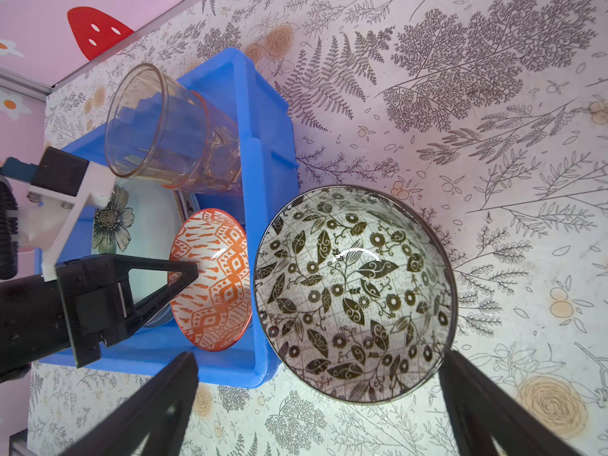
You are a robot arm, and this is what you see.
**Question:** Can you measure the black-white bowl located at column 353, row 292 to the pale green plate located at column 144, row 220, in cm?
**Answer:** approx. 31.0 cm

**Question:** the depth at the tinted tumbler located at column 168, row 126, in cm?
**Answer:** approx. 18.6 cm

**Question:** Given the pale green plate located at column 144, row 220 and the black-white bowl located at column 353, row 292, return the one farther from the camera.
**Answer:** the pale green plate

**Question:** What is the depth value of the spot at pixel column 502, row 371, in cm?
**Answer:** approx. 19.0 cm

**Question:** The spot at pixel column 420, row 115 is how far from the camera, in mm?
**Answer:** approx. 227 mm

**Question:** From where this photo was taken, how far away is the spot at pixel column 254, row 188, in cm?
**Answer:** approx. 19.0 cm

